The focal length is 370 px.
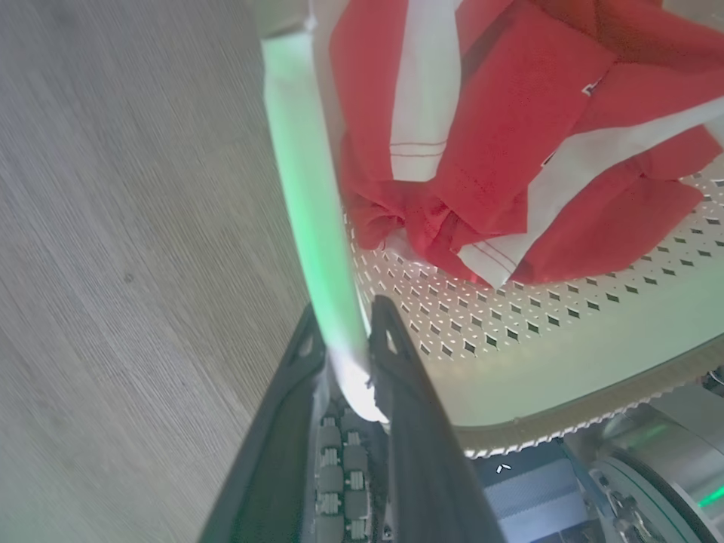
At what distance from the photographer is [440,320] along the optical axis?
0.197 m

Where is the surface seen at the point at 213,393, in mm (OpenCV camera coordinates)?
(-173, 141, 433)

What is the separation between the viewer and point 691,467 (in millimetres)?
262

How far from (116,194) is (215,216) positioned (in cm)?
9.8

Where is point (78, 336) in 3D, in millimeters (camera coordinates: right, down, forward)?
(-309, 71, 398)

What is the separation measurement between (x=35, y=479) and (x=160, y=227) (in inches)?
13.85

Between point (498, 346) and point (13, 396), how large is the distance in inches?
20.45

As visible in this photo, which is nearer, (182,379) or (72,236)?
(72,236)

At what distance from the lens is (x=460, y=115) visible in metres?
0.155

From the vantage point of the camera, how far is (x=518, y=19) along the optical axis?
142 mm

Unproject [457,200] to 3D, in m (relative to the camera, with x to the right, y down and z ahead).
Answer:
(0.044, -0.033, 0.171)

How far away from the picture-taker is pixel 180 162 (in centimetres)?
36.8

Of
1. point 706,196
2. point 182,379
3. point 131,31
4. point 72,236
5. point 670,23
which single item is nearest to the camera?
point 670,23

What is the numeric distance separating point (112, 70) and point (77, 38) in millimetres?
42

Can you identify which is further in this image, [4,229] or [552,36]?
[4,229]

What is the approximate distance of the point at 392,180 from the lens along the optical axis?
175 mm

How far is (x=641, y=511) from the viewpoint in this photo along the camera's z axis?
0.913ft

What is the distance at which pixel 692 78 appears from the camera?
0.134 metres

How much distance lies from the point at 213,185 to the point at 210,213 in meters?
0.028

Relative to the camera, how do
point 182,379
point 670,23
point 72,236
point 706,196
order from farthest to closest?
point 182,379 → point 72,236 → point 706,196 → point 670,23

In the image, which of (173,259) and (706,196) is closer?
(706,196)

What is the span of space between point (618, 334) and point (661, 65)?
4.72 inches

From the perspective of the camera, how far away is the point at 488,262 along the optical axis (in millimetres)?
192
